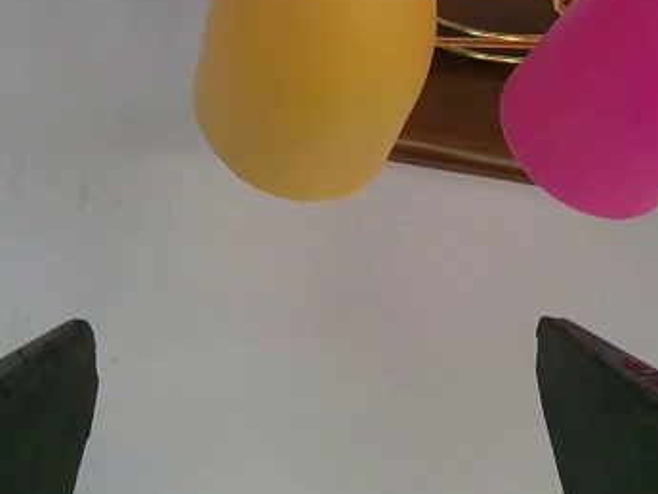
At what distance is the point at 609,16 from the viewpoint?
24.4 centimetres

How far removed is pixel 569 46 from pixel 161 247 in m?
0.21

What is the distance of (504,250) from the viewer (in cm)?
41.1

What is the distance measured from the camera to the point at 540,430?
379mm

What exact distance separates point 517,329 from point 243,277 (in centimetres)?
14.8

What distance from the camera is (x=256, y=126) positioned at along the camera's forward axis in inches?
9.75

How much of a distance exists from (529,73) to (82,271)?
221 millimetres

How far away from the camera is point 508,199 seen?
423 millimetres

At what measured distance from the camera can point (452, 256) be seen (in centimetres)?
40.2

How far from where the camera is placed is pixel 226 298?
14.38 inches

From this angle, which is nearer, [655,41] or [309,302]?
[655,41]

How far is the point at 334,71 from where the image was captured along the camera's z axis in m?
0.22

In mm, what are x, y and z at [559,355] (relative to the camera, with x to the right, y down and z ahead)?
(42, 20, 136)

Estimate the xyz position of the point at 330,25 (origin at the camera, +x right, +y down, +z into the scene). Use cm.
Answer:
(0.1, -6.3, 21.2)

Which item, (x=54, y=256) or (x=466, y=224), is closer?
(x=54, y=256)

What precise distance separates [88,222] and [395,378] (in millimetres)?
170

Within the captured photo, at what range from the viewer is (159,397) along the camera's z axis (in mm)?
342

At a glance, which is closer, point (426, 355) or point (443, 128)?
point (426, 355)

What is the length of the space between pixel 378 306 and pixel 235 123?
159 millimetres

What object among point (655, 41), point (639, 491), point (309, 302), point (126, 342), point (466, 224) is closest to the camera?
point (639, 491)

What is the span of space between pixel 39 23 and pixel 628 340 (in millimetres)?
363

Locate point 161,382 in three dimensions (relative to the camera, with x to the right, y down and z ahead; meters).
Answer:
(-0.078, 0.063, 0.345)

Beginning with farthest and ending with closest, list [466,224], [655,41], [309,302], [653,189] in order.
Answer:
[466,224]
[309,302]
[653,189]
[655,41]
